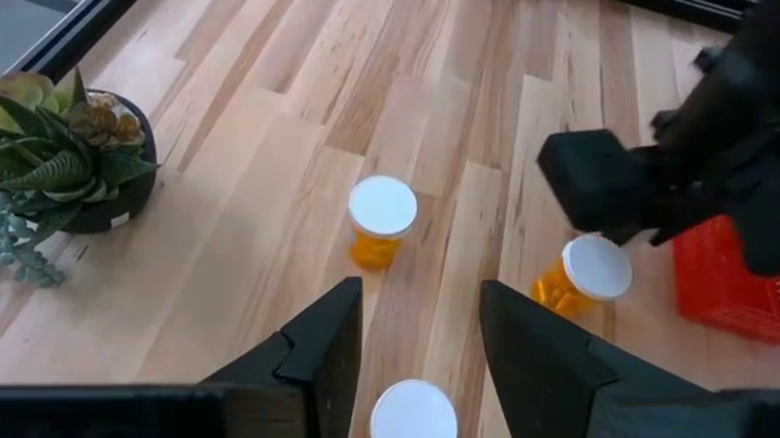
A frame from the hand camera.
On the image's horizontal axis, does the orange bottle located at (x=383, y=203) fall left or right of the basket located at (x=735, y=309)?
(A) right
(B) left
(B)
Does the straight-line distance between the gripper's fingertips and the round white cap located at (x=413, y=420) exceed 6 centimetres?
(A) Yes
(B) No
(A)
Which vertical direction in the image leads the gripper away from the basket located at (x=735, y=309)?
(A) up
(B) down
(A)
